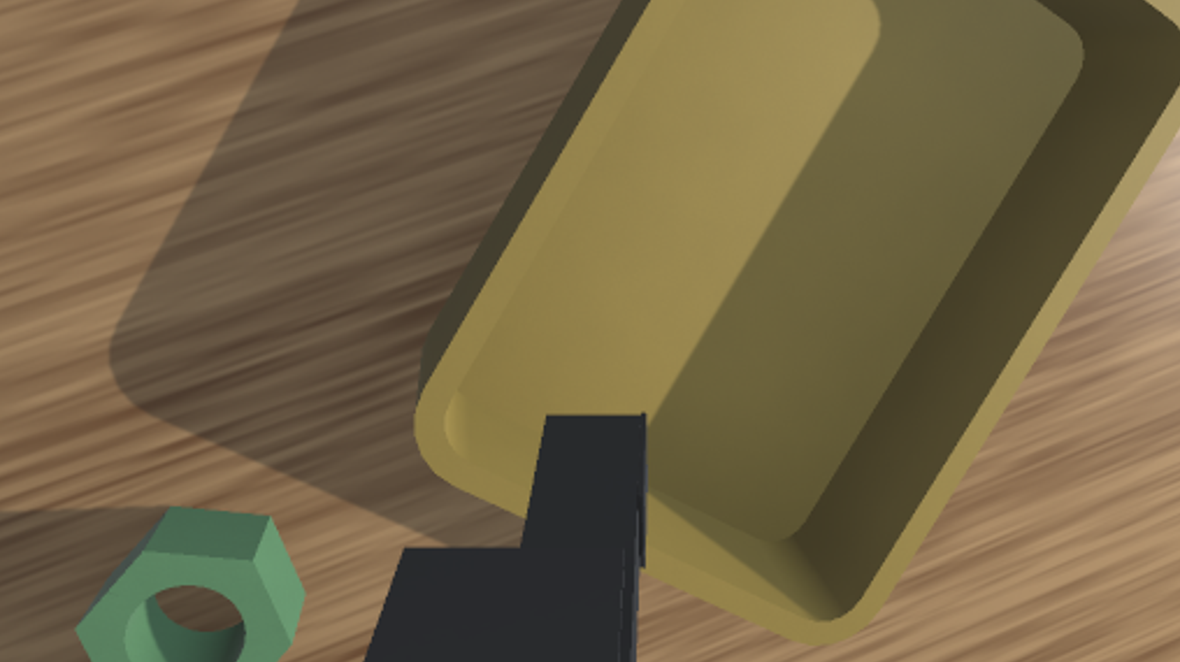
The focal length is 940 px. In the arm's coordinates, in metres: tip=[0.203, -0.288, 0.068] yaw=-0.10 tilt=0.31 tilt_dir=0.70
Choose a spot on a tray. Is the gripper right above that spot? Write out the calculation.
Tray: pixel (816, 196)
Where the gripper would land: (758, 239)
Error right in the picture ≈ 0.015 m
Error up in the picture ≈ 0.011 m
Picture right, in the arm's axes = (cos(yaw), sin(yaw)) = (cos(-0.10), sin(-0.10)) = (0.995, -0.100)
Picture up, in the arm's axes = (-sin(yaw), cos(yaw)) = (0.100, 0.995)
Move = error right × picture right + error up × picture up = 0.015 × (0.995, -0.100) + 0.011 × (0.100, 0.995) = (0.016, 0.009) m
Target = tip + move = (0.203, -0.288) + (0.016, 0.009) = (0.219, -0.279) m
Length of the move = √(0.016² + 0.009²) = 0.018 m
Lined up (within 0.02 m)? 0.018 < 0.02, so yes
